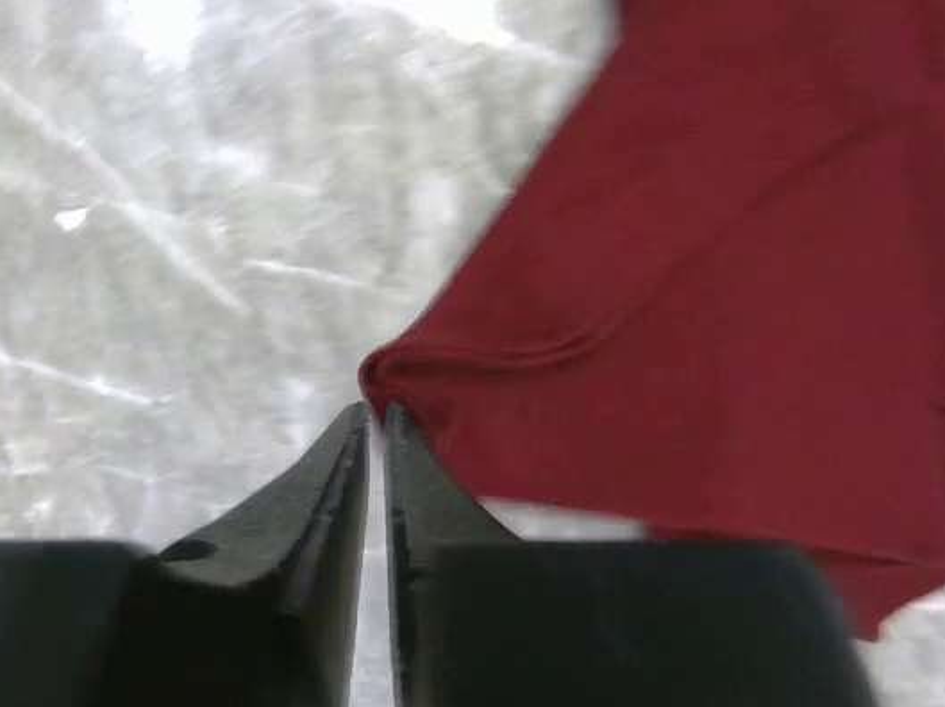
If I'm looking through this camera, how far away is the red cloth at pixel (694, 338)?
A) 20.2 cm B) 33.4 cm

A)

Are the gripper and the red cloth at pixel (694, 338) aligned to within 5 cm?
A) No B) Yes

A)

